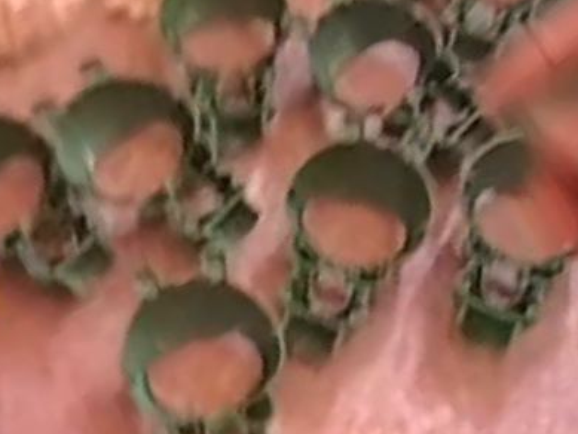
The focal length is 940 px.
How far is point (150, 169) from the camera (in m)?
0.382
